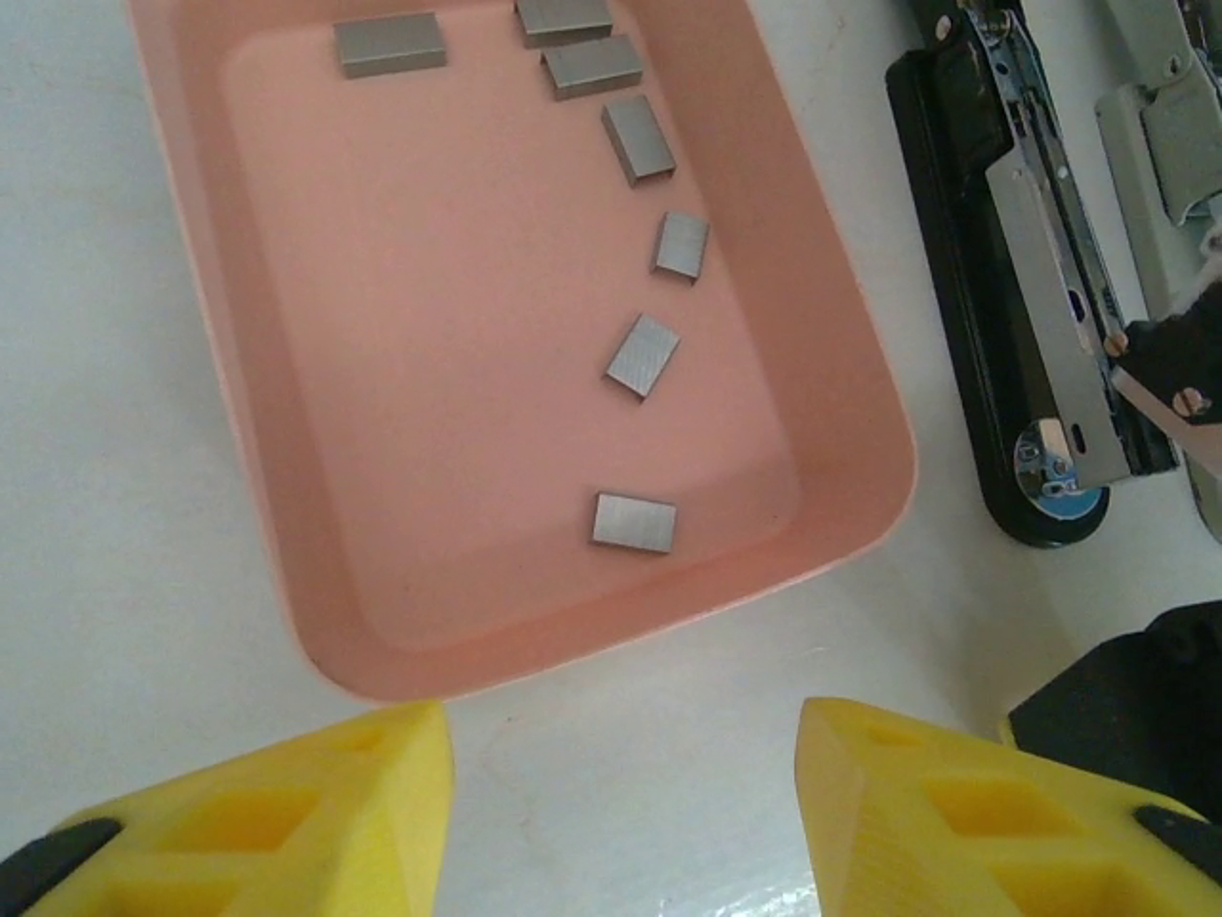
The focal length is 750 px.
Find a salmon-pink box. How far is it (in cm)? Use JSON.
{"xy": [440, 363], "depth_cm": 18.7}
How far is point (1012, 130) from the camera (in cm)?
20.1
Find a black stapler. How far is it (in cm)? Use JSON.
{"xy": [955, 287], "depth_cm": 21.4}
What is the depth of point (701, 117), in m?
0.20
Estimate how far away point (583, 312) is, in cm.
19.6
